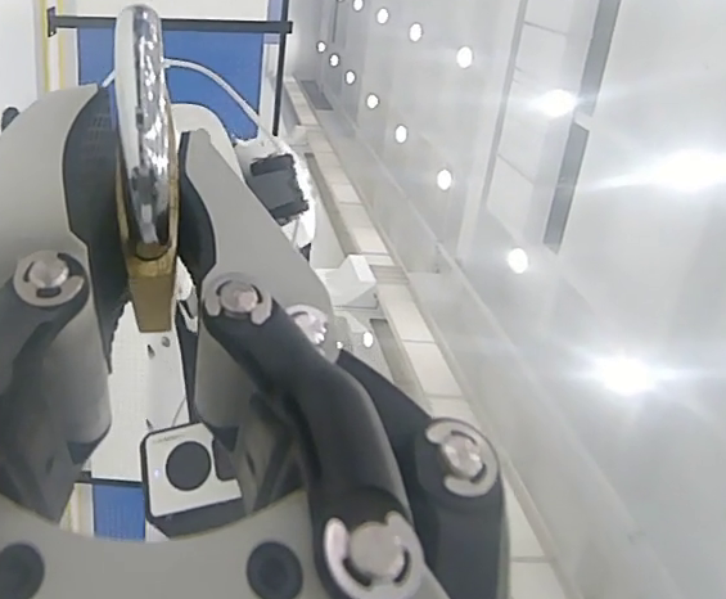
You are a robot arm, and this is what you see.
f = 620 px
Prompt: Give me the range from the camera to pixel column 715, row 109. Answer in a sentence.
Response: The depth at pixel column 715, row 109 is 4.20 m.

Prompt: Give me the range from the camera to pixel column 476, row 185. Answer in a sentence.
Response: The depth at pixel column 476, row 185 is 6.08 m.

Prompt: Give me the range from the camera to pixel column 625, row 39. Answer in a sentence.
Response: The depth at pixel column 625, row 39 is 4.54 m.

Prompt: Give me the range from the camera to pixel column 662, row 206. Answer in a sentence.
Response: The depth at pixel column 662, row 206 is 4.64 m.

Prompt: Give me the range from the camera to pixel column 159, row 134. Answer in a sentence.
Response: The depth at pixel column 159, row 134 is 0.10 m.

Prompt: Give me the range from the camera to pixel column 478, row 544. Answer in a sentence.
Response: The depth at pixel column 478, row 544 is 0.08 m.

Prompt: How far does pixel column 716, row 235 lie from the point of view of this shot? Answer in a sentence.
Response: Along the camera's viewing axis, pixel column 716, row 235 is 4.41 m out.

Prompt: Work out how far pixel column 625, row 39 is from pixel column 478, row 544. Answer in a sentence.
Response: The Euclidean distance from pixel column 625, row 39 to pixel column 478, row 544 measures 5.13 m.

